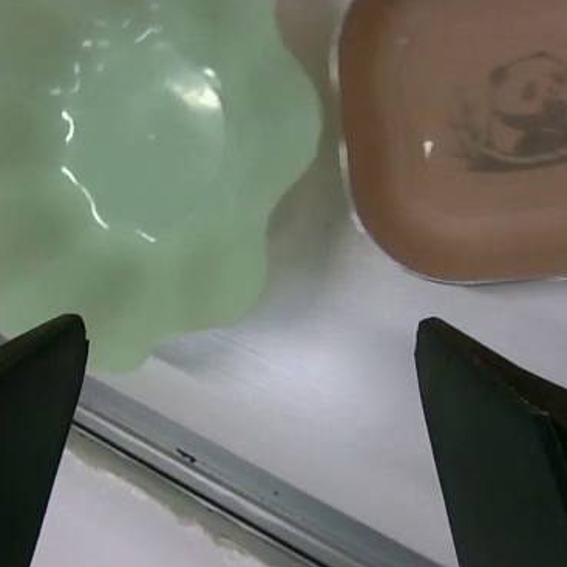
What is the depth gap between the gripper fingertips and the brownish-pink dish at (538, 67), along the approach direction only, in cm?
14.8 cm

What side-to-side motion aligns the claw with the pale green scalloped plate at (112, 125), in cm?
8.6 cm left

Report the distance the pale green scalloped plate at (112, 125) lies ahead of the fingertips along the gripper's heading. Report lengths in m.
0.194 m

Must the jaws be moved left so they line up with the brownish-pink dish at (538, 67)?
no

